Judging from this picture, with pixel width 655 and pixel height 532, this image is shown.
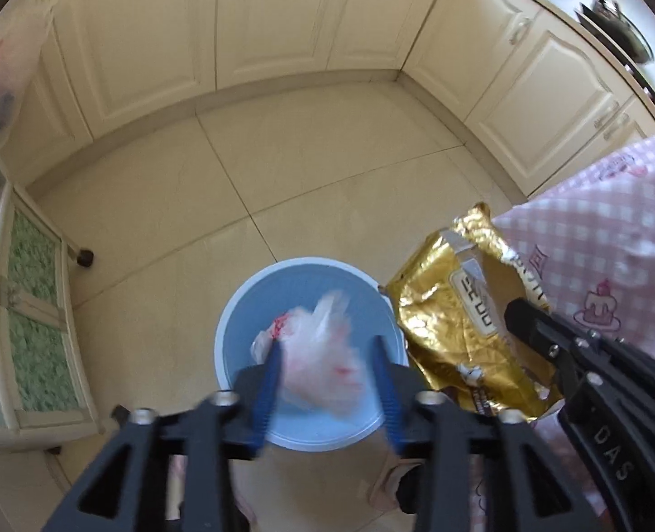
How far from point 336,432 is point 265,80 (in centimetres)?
102.2

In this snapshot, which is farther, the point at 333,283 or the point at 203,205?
the point at 203,205

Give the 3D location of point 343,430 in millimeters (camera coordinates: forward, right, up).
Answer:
(313, 21, -211)

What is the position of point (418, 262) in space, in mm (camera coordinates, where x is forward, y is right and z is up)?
(141, 47, 2)

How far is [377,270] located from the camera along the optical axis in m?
0.688

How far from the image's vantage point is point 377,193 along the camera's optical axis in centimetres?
78.8

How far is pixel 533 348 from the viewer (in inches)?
3.66

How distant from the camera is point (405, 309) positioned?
0.129 m

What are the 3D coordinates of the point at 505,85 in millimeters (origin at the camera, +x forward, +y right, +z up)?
(712, 657, 674)

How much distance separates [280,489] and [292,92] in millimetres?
1218

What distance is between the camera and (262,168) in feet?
2.414

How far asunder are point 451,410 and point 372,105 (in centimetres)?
115.2

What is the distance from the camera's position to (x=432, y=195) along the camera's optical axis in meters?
0.845

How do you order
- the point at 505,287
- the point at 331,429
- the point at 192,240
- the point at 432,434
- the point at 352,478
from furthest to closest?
the point at 192,240
the point at 352,478
the point at 331,429
the point at 505,287
the point at 432,434

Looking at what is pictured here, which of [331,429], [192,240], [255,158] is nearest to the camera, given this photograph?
[331,429]

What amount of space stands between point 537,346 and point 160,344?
2.044 feet

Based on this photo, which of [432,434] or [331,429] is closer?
[432,434]

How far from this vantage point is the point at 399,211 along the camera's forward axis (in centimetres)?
78.2

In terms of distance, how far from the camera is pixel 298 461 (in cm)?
47.1

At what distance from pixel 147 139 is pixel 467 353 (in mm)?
980

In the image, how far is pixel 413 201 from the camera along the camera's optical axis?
2.666 feet

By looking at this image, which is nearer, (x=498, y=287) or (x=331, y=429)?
(x=498, y=287)

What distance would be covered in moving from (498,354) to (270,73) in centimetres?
102.2
